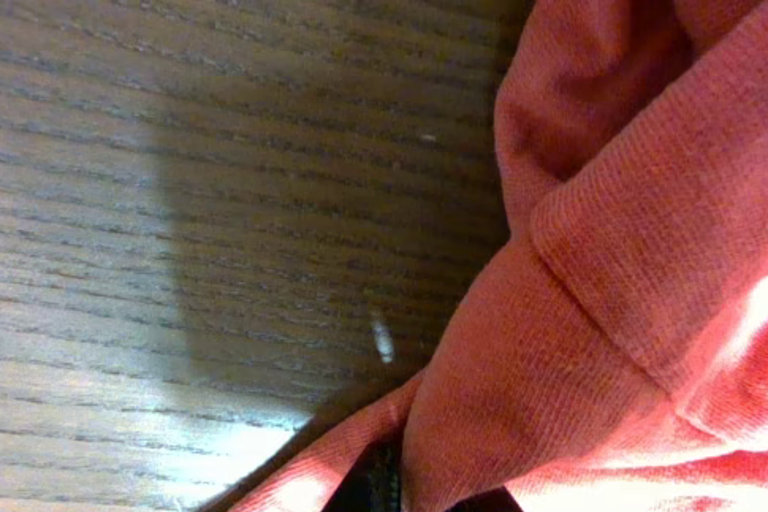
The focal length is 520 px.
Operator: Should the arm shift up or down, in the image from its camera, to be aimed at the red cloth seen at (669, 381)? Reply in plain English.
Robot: Move the hand up.
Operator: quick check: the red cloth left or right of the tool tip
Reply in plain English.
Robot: Going by the photo, right.
